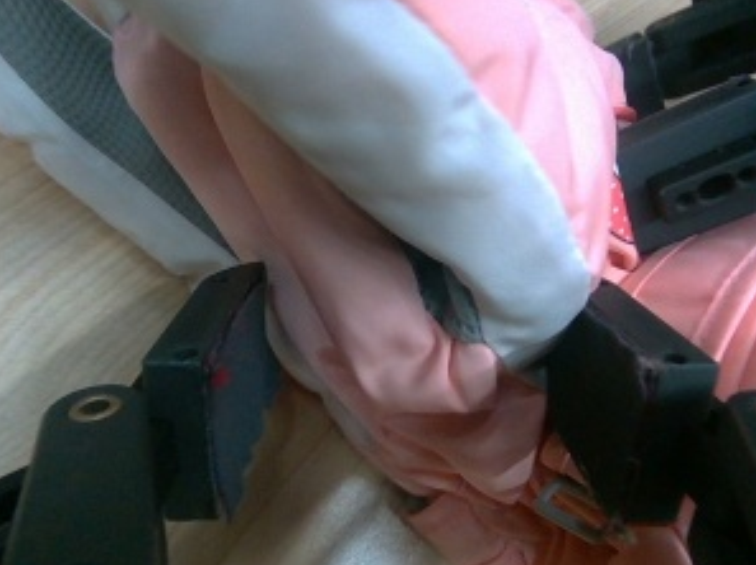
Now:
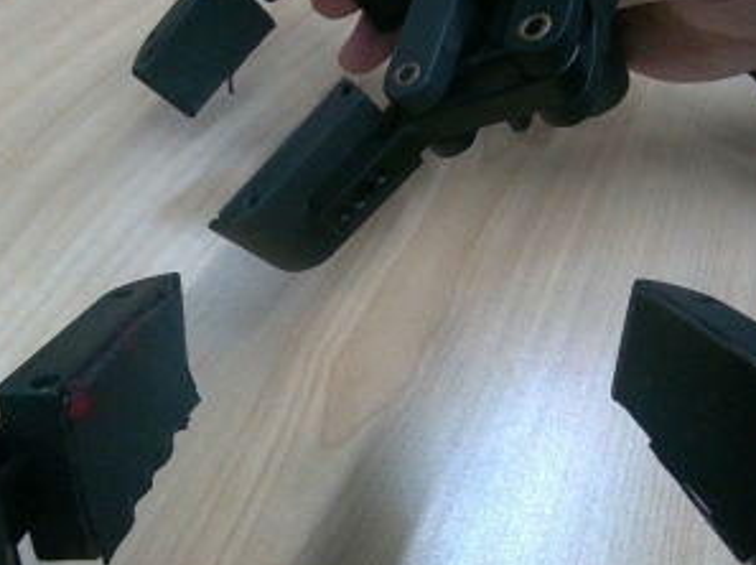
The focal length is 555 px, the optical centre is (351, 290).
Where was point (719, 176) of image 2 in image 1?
out of view
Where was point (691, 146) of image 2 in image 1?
out of view
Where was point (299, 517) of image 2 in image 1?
out of view
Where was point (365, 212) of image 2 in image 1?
moved
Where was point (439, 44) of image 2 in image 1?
moved
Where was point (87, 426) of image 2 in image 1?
on the gripper
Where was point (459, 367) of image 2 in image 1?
out of view
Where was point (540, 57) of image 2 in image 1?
moved
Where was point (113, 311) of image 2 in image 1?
on the gripper
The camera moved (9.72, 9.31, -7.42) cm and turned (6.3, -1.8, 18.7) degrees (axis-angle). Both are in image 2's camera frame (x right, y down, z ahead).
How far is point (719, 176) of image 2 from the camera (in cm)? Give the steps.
In image 1: out of view, so can't triangulate
Depth ≈ 23.4 cm
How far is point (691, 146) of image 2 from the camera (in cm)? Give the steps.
In image 1: out of view, so can't triangulate
Depth ≈ 24.1 cm
